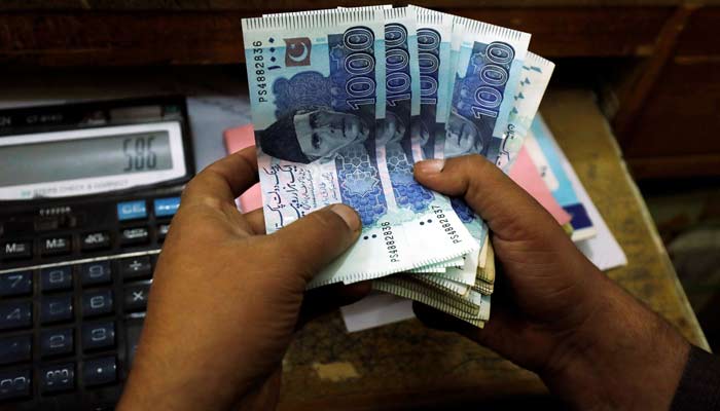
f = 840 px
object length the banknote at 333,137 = 16 centimetres.
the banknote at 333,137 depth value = 48 centimetres.
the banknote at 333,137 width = 8 centimetres.
